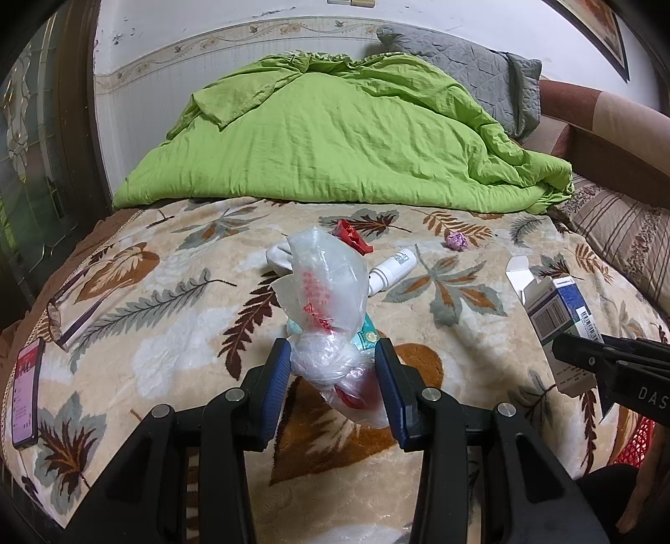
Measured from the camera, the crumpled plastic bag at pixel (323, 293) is 0.11 meters away.
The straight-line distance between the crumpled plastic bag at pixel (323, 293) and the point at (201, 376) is 0.15 meters.
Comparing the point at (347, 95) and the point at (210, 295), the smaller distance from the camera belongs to the point at (210, 295).
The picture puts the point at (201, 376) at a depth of 0.18 meters.
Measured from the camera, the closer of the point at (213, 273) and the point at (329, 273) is the point at (329, 273).
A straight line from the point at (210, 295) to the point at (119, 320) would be 0.13 meters long.
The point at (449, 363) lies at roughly 0.20 meters from the camera.
